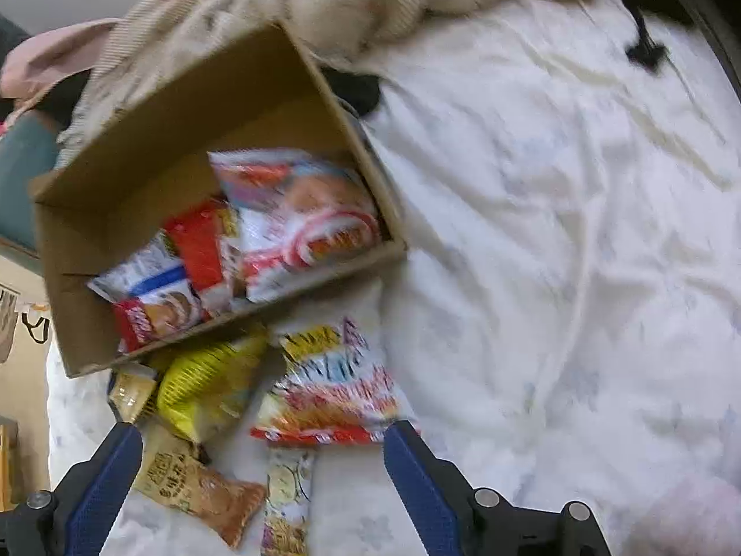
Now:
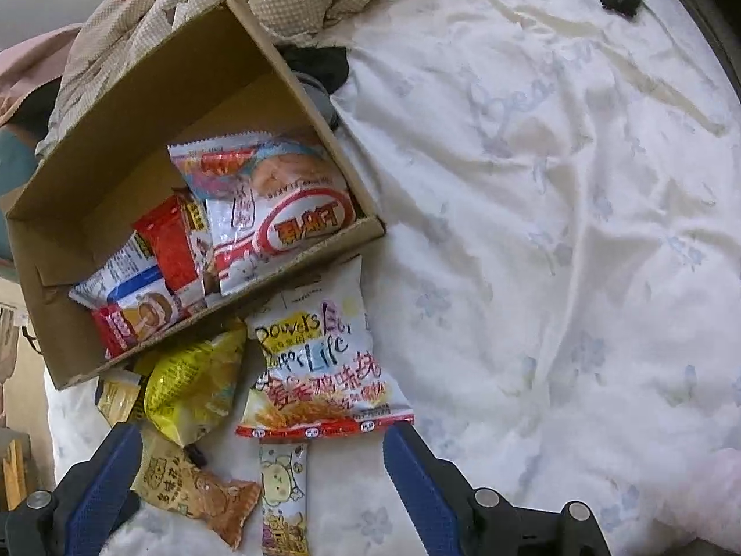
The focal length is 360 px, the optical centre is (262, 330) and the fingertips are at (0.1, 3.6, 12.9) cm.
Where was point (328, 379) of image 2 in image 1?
[344, 389]
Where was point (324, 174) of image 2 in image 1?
[355, 197]
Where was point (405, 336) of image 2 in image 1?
[416, 356]
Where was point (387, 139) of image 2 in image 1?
[413, 169]
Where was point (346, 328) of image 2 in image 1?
[364, 343]
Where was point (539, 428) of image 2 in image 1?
[533, 450]
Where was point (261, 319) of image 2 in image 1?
[284, 326]
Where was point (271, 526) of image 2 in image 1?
[272, 527]
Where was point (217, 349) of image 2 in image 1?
[239, 352]
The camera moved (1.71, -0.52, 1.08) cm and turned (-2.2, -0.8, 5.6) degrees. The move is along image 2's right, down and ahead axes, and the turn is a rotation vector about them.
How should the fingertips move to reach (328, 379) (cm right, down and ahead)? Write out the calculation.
Match in image 1: (344, 389)
Lens distortion: small
With the camera's turn undone = (344, 389) rotated by (2.2, 0.8, -5.6) degrees = (354, 367)
Parallax in x = 354 − 328 = 26 px
Pixels from centre = 354 − 262 = 92 px
Depth = (focal length × move right − pixels from centre × move ahead) / parallax = (360 × 1.71 − 92 × 1.08) / 26 = (615.6 − 99.36) / 26 = 516.24 / 26 = 19.9 cm
Right of the camera = (x − centre x) × depth / focal length = (328 − 262) × 19.9 / 360 = 3.6 cm
Down from the camera = (y − centre y) × depth / focal length = (379 − 330) × 19.9 / 360 = 2.7 cm
From the fingertips = (right, down, depth) − fingertips = (3.6, 2.7, 19.9) − (0.1, 3.6, 12.9) = (3.5, -0.9, 7.0) cm
Between the fingers? no
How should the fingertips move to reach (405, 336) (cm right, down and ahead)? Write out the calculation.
Match in image 1: (416, 356)
Lens distortion: too large to triangulate
Estimated depth ≈ 21.1 cm
Right of the camera ≈ 8.9 cm
Down from the camera ≈ 0.4 cm
From the fingertips = (right, down, depth) − fingertips = (8.9, 0.4, 21.1) − (0.1, 3.6, 12.9) = (8.8, -3.2, 8.2) cm
Between the fingers? no
